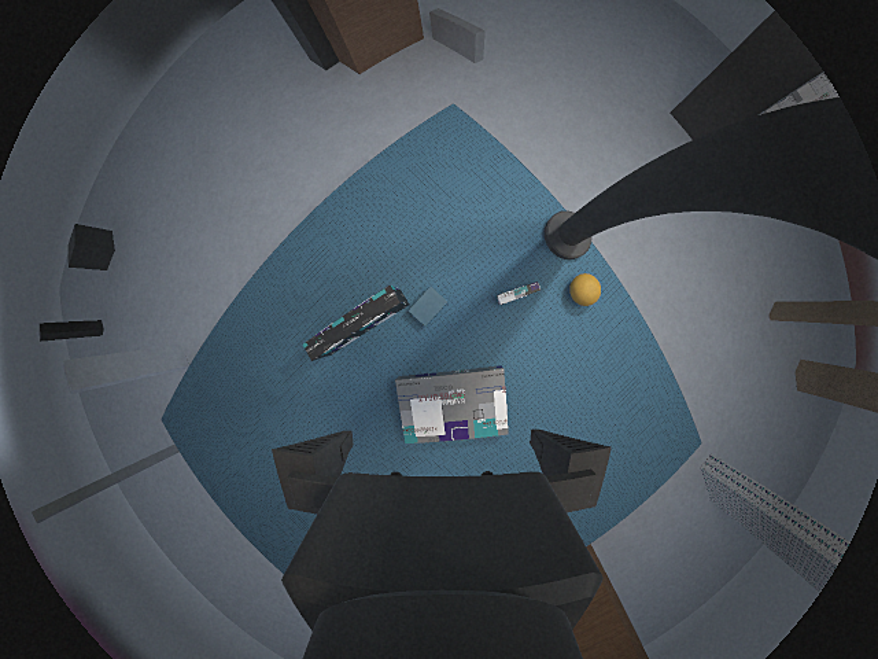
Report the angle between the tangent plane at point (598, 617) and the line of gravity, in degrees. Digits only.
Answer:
0
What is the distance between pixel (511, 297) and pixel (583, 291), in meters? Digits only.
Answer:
0.124
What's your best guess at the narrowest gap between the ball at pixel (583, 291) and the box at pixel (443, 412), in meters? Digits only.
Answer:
0.170
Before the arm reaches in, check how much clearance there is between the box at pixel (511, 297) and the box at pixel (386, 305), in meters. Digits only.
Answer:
0.151
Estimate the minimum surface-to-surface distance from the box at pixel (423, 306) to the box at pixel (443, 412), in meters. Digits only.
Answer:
0.083
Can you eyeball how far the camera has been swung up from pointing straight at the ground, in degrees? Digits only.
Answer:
5
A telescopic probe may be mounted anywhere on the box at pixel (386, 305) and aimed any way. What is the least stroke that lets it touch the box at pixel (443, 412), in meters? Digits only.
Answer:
0.098
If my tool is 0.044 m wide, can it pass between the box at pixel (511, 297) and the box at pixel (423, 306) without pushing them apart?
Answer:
Yep
